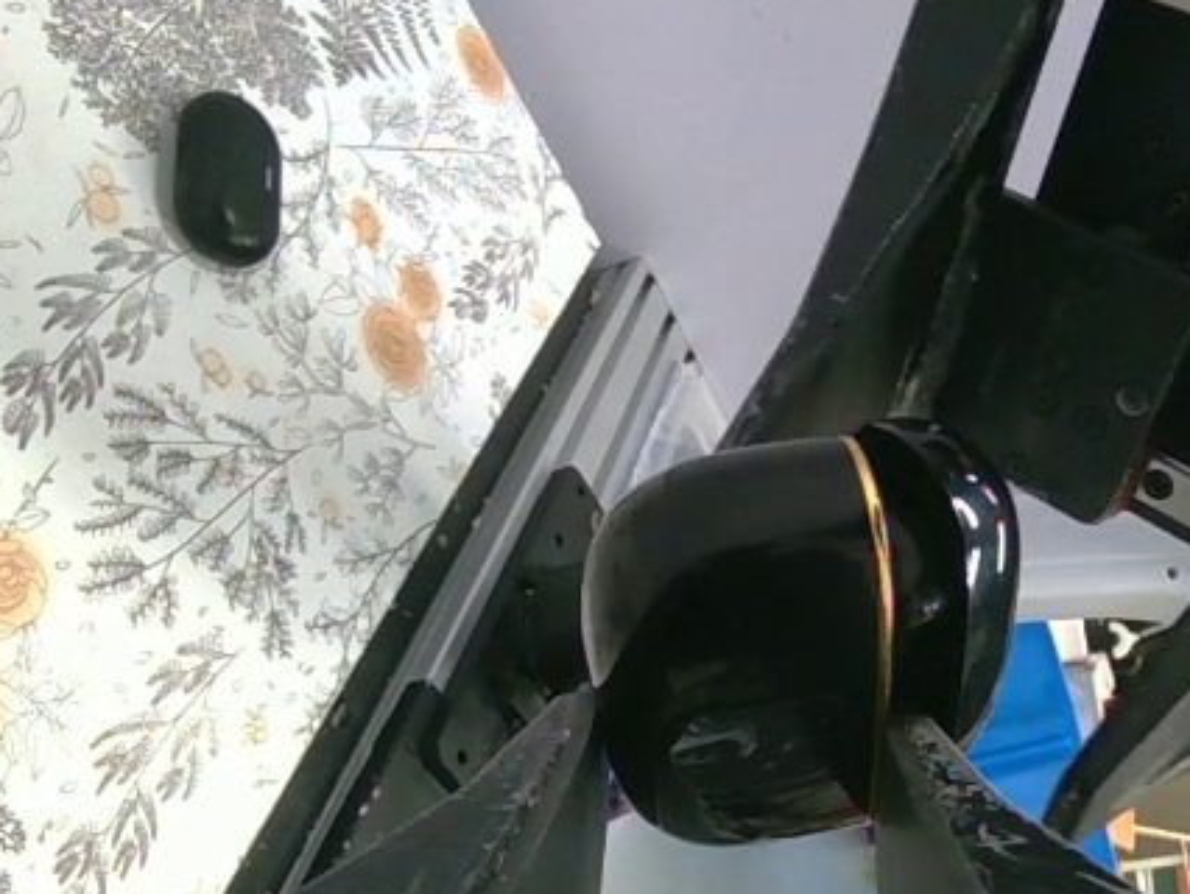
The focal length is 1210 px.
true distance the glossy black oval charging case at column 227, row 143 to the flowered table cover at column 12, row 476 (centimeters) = 15
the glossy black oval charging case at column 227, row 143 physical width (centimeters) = 4
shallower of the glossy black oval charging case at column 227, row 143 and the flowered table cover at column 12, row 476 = flowered table cover
